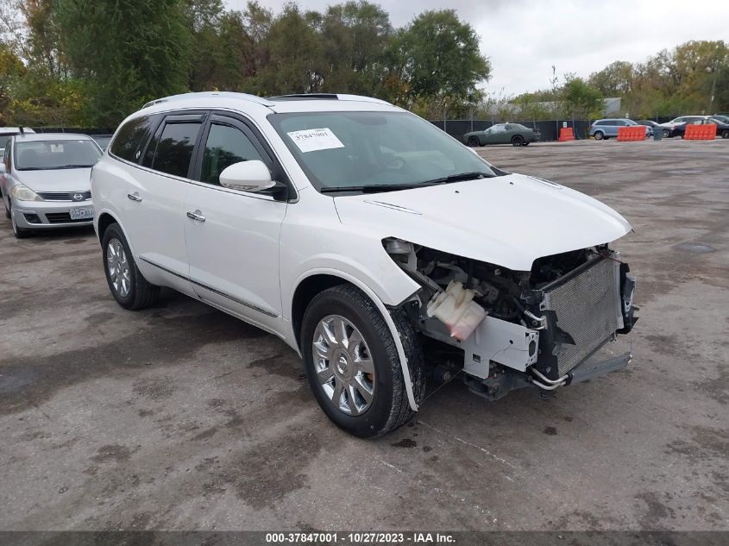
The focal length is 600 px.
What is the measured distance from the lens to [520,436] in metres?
3.38

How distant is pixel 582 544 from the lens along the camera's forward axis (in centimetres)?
252

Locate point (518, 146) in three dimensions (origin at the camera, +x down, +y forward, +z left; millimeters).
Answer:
(-8077, 38062, -9780)

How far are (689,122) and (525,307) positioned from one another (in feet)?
158

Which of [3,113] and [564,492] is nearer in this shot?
[564,492]

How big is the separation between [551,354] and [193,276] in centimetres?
273

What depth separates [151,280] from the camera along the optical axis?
5.29 m

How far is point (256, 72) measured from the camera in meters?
52.2

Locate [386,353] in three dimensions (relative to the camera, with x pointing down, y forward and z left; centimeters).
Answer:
(41, 305, -11)

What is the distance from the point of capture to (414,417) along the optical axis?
11.9 ft

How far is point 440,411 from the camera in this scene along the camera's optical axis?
368 cm

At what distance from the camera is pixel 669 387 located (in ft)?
12.9

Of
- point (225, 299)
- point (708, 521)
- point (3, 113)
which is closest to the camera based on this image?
point (708, 521)

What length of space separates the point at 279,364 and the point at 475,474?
1.88 m

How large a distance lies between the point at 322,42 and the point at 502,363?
52.5 metres

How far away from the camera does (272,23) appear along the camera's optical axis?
170 feet

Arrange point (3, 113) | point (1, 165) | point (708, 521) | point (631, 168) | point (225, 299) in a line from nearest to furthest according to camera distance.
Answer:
point (708, 521)
point (225, 299)
point (1, 165)
point (631, 168)
point (3, 113)

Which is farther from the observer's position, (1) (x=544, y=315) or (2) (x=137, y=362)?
(2) (x=137, y=362)

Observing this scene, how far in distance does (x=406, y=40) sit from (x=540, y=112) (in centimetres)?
1540

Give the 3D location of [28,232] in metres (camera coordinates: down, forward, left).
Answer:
(-0.68, 10.04, 5.64)

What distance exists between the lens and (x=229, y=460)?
10.6 feet

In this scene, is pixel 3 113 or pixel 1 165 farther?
pixel 3 113

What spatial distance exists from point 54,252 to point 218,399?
20.2 ft
